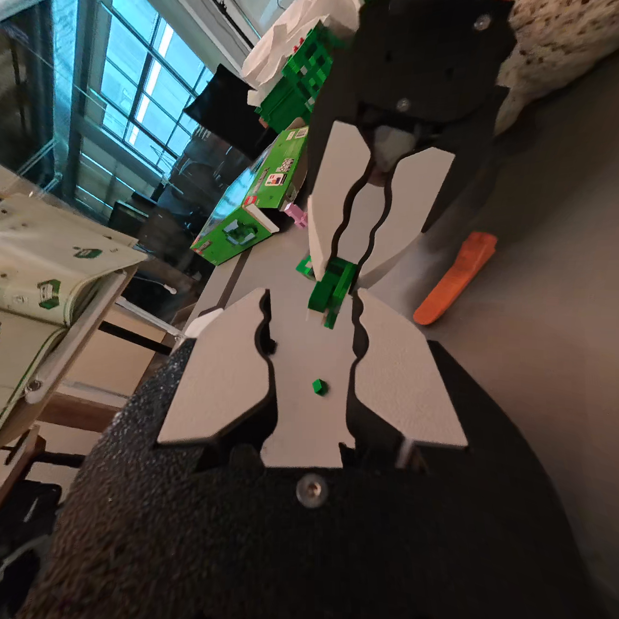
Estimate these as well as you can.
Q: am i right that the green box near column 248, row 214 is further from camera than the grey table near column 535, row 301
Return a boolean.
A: True
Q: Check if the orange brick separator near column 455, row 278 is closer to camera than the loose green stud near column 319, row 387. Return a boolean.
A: True
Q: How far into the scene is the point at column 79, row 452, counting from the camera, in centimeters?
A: 279 centimeters.
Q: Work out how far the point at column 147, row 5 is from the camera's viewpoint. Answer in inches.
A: 128 inches.
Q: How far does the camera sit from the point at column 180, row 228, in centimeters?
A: 318 centimeters.
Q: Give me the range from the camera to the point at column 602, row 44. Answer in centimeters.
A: 16 centimeters.
